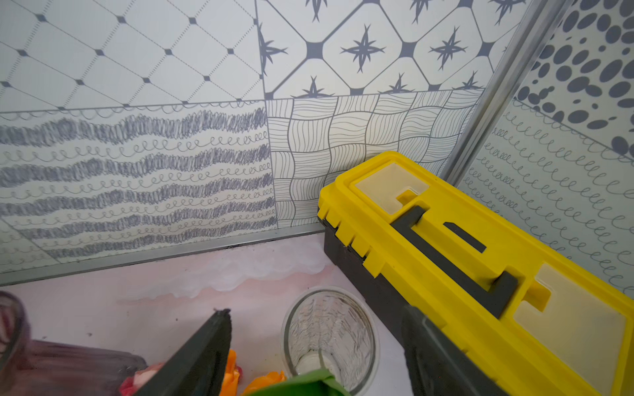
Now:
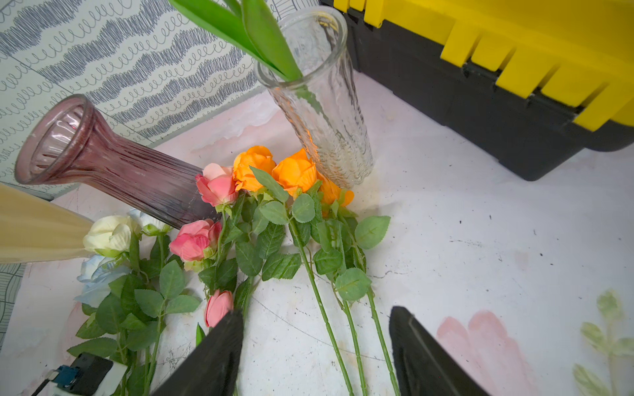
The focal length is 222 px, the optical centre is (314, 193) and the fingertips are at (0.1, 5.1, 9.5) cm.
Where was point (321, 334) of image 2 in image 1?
out of view
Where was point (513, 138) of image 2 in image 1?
out of view
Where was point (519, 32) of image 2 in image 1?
[500, 365]
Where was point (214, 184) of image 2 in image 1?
out of view
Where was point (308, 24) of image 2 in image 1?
[333, 299]
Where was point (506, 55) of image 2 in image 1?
[494, 376]
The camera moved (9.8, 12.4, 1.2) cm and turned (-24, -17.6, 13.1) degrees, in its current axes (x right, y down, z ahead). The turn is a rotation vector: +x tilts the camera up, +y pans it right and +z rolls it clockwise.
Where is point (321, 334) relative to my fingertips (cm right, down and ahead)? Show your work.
Match in image 1: out of view, so can't triangulate
Depth by eye ~ 27.8 cm
Right of the camera ~ 1.0 cm
Down from the camera ~ 16.5 cm
Offset = (right, down, depth) - fingertips = (1.0, 16.5, 27.8) - (0.1, 5.1, 9.5) = (0.9, 11.4, 18.3) cm
Is that point where the fingertips would close? no
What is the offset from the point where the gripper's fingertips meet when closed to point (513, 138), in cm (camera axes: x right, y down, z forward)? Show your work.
Match in image 1: out of view, so can't triangulate
Depth by eye ~ 22.6 cm
Right of the camera ~ 20.4 cm
Down from the camera ~ -5.2 cm
Offset = (right, down, depth) - fingertips = (20.4, -5.2, 22.6) - (0.1, 5.1, 9.5) = (20.3, -10.3, 13.1) cm
Is that point where the fingertips would close? no
